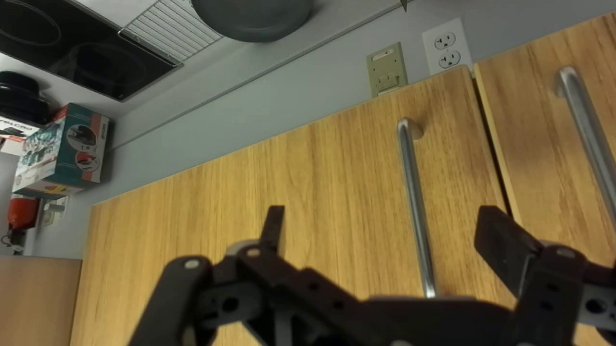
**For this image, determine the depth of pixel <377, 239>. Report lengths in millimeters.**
223 mm.

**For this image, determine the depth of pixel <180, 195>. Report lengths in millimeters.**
344 mm.

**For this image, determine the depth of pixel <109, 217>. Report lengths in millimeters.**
406 mm.

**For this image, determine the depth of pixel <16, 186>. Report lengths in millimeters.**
1149 mm.

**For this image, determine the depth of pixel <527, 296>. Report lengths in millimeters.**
88 mm.

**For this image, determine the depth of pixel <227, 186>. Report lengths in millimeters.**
311 mm.

